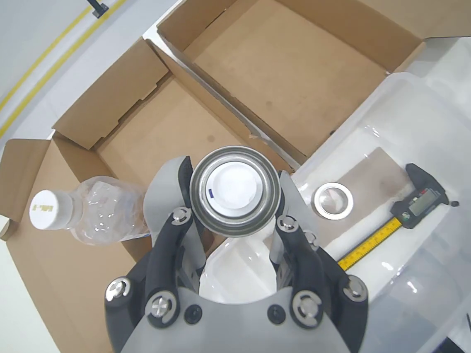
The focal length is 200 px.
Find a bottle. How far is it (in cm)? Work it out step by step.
Pixel: (103, 211)
Edges: (84, 181), (91, 244)
Apparent size = √((91 − 84)² + (244 − 181)²) = 63 px
Physical size ≈ 5.8 cm
Distance = focal length × physical size ÷ apparent size = 200 × 5.8 ÷ 63 = 18.4 cm
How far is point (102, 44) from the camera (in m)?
1.547
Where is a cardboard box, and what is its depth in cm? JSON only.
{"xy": [294, 33], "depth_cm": 33.0}
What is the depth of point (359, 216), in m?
0.265
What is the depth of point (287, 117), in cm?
30.7
